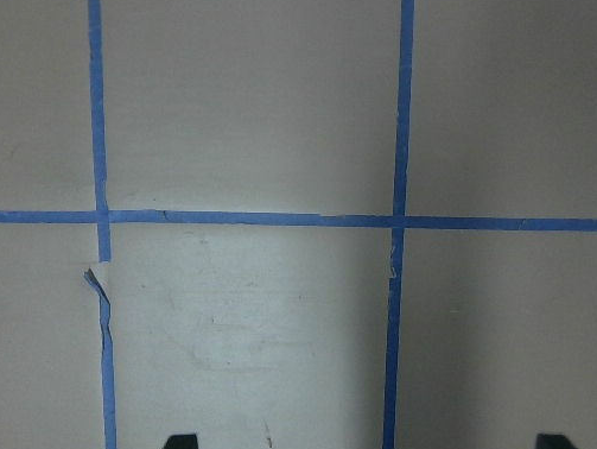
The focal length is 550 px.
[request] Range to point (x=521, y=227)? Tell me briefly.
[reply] The camera is 0.440 meters from point (x=521, y=227).
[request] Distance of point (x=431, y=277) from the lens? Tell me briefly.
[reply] The depth is 0.449 meters.
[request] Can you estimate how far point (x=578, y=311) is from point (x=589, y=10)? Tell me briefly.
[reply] roughly 0.239 meters
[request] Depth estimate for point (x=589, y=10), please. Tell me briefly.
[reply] 0.419 meters from the camera.
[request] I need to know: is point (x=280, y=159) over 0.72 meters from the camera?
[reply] No.
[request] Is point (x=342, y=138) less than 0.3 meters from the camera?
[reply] No.
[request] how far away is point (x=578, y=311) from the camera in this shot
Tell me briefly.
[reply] It's about 0.446 meters away.
